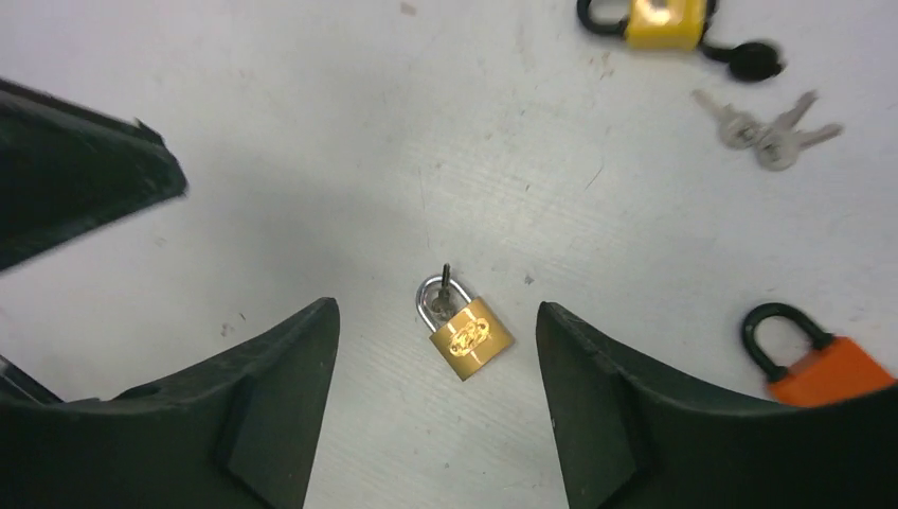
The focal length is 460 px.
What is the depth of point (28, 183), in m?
0.109
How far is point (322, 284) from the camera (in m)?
0.288
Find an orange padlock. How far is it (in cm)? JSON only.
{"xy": [837, 373], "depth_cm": 20.0}
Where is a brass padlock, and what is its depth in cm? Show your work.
Pixel: (472, 336)
Edge pixels: (426, 279), (488, 361)
Size in the image = √((488 − 426)² + (361 − 279)²) = 103 px
Actual size ≈ 6.0 cm
Distance from the camera = focal length × actual size / size in the image = 460 × 6.0 / 103 = 26.8 cm
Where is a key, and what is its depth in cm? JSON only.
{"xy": [737, 122], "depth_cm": 23.6}
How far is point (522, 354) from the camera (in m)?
0.255
